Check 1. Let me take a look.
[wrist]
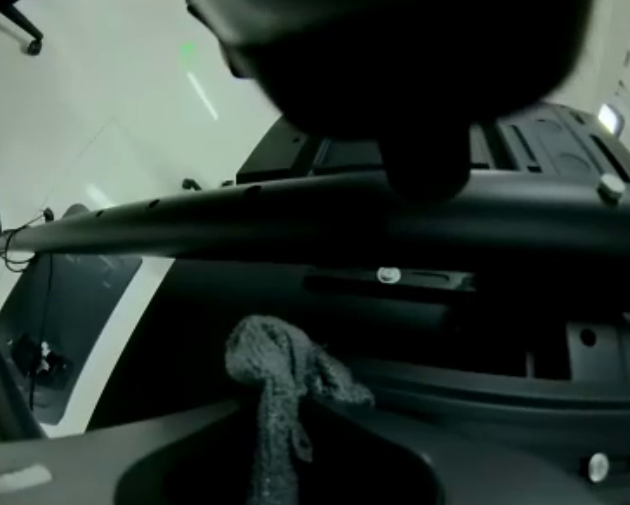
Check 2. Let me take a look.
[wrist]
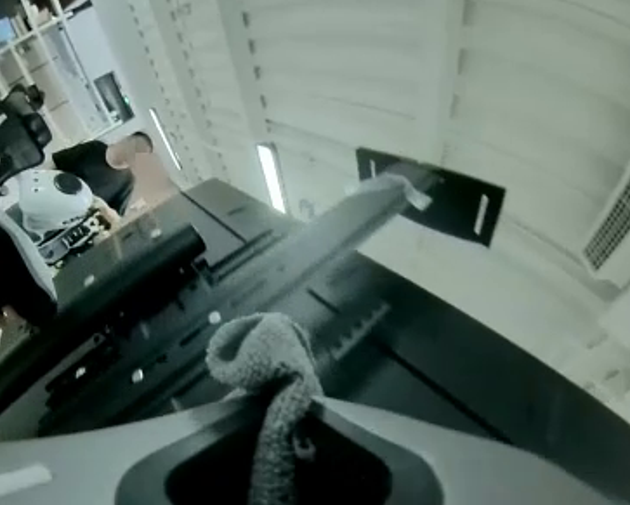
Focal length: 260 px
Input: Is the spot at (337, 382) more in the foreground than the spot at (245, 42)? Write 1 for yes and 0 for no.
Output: 1
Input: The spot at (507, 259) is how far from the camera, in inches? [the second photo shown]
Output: 57.1 inches
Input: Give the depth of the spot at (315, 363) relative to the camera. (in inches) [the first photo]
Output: 4.2 inches
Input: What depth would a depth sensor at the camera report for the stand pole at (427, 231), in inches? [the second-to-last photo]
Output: 4.6 inches
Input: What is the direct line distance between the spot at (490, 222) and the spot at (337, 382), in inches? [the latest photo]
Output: 12.1 inches
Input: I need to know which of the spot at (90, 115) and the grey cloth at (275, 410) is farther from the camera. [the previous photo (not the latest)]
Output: The spot at (90, 115)
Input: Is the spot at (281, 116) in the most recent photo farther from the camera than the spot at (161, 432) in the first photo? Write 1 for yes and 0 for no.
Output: 1
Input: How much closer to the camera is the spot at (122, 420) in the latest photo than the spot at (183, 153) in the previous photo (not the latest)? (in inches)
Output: 49.4 inches
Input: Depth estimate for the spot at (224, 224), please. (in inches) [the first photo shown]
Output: 6.0 inches
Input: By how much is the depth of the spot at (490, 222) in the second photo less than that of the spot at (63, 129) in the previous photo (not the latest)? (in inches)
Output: 16.9 inches
